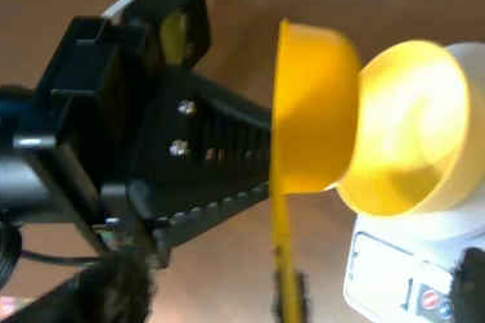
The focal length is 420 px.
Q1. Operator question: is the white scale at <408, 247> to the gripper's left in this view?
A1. No

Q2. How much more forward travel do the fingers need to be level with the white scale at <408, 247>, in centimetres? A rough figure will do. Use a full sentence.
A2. The forward offset of the white scale at <408, 247> from the gripper's fingertips along the approach axis is 17 cm.

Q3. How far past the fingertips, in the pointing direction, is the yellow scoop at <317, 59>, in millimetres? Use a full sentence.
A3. In the gripper's forward direction, the gap from the tips to the yellow scoop at <317, 59> measures 68 mm.

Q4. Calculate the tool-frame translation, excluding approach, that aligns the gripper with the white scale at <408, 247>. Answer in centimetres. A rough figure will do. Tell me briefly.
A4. It's 7 cm right and 15 cm down.

